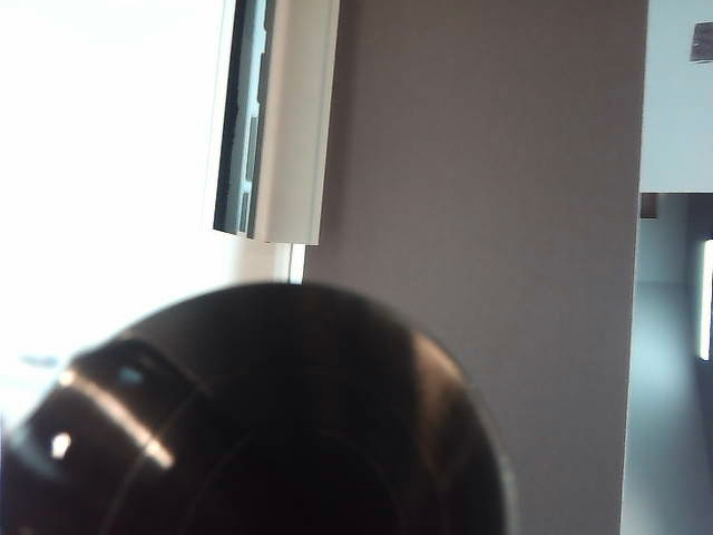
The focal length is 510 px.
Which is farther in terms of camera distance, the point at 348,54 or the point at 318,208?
the point at 348,54

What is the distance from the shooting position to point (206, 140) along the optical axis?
1.419 feet

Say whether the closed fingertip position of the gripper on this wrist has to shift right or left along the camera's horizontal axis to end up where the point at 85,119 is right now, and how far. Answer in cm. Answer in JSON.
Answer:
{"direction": "left", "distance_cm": 16.7}

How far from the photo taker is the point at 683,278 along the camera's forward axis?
5078 millimetres

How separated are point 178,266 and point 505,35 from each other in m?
0.37

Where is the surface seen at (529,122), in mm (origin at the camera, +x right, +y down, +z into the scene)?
(156, -134, 475)

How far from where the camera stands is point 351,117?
54.3cm

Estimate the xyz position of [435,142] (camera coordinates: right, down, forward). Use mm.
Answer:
(72, -124, 507)

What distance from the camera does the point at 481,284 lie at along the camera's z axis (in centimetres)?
47.7

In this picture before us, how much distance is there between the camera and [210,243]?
0.44 meters

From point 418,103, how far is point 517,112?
0.10m

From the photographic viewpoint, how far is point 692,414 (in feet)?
15.55

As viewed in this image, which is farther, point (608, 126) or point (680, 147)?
point (680, 147)

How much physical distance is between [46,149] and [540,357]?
40.6 centimetres

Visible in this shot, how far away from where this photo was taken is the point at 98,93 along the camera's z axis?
33.1 cm

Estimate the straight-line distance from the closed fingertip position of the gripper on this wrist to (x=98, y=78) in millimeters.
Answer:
327

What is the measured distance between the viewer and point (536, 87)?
47.5cm

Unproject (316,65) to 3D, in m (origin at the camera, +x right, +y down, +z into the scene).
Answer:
(-0.047, -0.207, 0.525)

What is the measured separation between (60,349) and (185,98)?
211 millimetres

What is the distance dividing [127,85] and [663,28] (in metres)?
1.93

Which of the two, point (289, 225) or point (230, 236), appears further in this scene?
point (289, 225)

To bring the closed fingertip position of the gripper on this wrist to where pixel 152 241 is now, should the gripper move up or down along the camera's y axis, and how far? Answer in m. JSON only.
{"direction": "up", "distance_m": 0.056}

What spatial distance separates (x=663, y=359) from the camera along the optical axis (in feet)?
16.67

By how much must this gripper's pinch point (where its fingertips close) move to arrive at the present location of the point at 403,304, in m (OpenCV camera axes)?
(0.050, 0.002, 0.408)

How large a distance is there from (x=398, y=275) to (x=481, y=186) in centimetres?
11.9

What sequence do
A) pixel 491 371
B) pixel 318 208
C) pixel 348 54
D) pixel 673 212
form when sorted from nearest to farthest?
pixel 491 371, pixel 318 208, pixel 348 54, pixel 673 212

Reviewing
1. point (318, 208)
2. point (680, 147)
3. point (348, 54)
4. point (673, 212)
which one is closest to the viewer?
point (318, 208)
